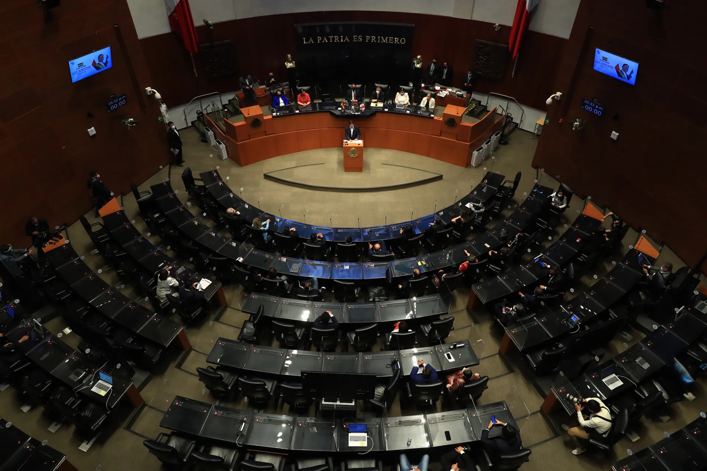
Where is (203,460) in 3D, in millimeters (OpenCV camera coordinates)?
(-2409, 3615, 6746)

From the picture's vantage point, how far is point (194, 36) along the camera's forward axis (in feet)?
54.3

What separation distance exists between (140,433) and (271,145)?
11053 millimetres

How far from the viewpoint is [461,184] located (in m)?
15.1

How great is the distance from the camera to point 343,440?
7.30 metres

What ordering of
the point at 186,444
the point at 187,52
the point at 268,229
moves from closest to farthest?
the point at 186,444
the point at 268,229
the point at 187,52

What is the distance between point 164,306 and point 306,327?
3.64 meters

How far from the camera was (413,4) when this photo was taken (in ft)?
59.0

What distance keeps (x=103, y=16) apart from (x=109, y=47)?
84 cm

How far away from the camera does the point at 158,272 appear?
10.6 m

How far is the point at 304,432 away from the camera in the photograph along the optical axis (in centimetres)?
739

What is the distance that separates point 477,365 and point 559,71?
10139 millimetres

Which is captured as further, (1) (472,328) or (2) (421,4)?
(2) (421,4)

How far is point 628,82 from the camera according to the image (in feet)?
38.1

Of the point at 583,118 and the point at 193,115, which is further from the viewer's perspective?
the point at 193,115

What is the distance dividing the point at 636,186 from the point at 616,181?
0.68 metres

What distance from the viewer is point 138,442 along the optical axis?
8102 mm

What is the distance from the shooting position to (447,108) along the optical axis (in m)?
15.7

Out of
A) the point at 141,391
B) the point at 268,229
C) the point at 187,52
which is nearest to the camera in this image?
the point at 141,391

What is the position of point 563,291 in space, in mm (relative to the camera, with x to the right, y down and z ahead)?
(4996, 1333, 9977)

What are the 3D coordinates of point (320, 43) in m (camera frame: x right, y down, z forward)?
(-1.45, -8.35, 18.28)

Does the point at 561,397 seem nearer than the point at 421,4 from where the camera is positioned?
Yes

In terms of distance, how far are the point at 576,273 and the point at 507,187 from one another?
4.24m
